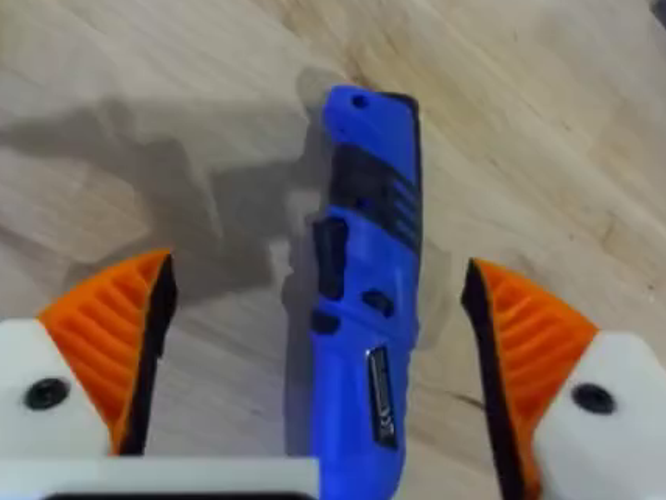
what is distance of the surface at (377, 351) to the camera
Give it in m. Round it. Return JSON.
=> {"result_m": 0.21}
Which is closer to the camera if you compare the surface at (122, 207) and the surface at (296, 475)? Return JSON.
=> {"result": "surface at (296, 475)"}
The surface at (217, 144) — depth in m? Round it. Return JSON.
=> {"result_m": 0.25}
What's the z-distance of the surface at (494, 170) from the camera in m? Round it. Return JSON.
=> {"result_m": 0.31}
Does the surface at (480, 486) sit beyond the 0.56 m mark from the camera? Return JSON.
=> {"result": false}
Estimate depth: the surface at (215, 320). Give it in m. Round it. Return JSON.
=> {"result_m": 0.27}
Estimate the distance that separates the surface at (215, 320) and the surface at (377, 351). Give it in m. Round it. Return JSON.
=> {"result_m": 0.09}
